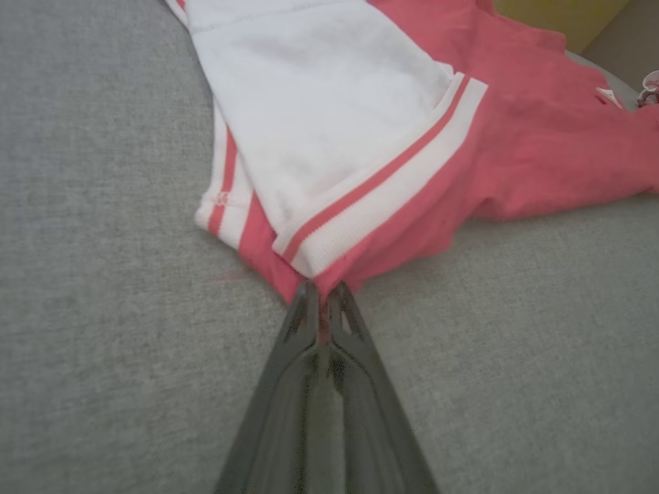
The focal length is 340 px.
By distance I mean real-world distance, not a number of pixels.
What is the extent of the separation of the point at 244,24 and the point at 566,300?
194 mm

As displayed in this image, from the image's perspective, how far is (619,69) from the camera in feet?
2.24

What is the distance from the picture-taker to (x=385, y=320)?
0.11 m

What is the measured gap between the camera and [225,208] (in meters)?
0.11

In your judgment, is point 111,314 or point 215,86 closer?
point 111,314

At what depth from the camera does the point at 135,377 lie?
0.261 ft

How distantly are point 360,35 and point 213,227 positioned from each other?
0.12 meters

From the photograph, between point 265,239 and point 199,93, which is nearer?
point 265,239

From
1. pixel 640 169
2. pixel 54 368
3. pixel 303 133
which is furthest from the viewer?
pixel 640 169

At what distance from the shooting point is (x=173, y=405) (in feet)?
0.26

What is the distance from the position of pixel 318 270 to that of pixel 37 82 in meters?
0.12

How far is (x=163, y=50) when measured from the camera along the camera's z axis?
13.9cm

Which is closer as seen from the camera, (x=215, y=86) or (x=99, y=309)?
(x=99, y=309)

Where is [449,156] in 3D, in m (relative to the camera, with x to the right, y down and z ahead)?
(0.048, -0.036, 0.136)

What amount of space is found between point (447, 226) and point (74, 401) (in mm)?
128

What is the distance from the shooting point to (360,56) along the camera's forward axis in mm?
159

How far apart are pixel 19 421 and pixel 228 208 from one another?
7.4cm

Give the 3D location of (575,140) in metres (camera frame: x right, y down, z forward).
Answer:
(0.152, -0.066, 0.209)

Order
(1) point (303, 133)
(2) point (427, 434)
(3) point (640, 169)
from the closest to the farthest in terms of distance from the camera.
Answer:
(2) point (427, 434), (1) point (303, 133), (3) point (640, 169)

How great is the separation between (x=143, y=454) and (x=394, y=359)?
0.245 feet

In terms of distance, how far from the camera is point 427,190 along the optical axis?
0.404ft

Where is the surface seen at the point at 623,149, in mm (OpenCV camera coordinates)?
(201, -67, 230)

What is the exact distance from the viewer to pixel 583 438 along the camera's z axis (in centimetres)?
13.2
